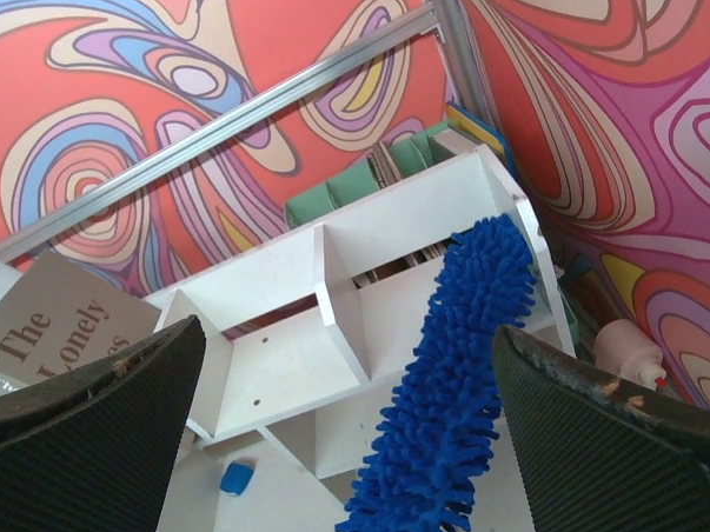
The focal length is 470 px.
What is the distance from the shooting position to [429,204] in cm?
49.9

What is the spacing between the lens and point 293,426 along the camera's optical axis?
55.2 centimetres

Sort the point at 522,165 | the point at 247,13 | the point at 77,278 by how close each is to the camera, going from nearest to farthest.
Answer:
the point at 77,278 → the point at 247,13 → the point at 522,165

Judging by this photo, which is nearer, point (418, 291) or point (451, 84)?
point (418, 291)

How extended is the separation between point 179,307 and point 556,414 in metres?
0.498

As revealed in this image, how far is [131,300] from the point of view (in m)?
0.533

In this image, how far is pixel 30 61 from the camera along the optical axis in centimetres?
64.6

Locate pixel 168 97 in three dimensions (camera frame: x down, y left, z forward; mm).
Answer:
(-254, 279, 700)

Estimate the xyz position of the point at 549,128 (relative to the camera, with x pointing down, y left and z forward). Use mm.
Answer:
(-164, -232, 559)

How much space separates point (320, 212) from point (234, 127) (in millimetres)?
203

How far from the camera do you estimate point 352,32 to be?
69.4 cm

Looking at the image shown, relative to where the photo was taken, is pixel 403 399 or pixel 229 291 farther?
pixel 229 291

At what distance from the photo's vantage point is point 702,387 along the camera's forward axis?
0.512 m

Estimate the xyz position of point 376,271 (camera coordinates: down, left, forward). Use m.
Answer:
(0.007, -0.028, 0.616)

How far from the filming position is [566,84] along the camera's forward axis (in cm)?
47.0

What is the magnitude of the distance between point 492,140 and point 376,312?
0.923ft

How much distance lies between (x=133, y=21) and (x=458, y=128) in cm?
49.2

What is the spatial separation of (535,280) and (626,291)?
235mm

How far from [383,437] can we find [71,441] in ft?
1.020

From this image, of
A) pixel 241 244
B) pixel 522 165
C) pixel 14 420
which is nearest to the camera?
pixel 14 420

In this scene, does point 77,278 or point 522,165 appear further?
point 522,165

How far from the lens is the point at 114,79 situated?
0.675m

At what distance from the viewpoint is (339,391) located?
465 mm
